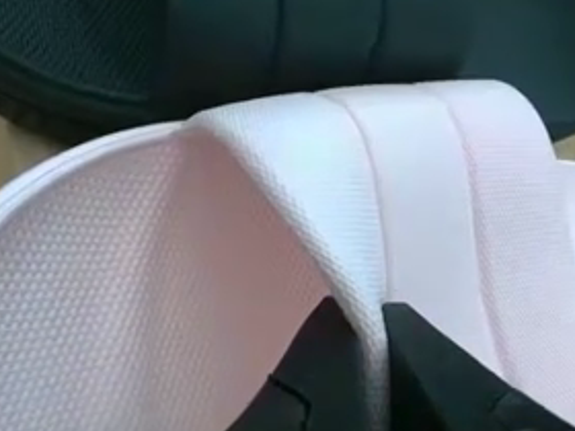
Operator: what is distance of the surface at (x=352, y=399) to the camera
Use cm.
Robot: Looks like 7.2 cm.
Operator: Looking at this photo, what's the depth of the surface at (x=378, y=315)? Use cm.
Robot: About 9.6 cm.
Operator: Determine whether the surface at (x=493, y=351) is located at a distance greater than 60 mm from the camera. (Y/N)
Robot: Y
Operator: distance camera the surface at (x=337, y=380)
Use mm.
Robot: 76 mm, roughly.
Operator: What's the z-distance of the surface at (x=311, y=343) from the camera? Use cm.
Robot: It's about 8.8 cm away.
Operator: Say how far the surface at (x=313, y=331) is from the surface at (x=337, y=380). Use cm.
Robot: It's about 1.7 cm.
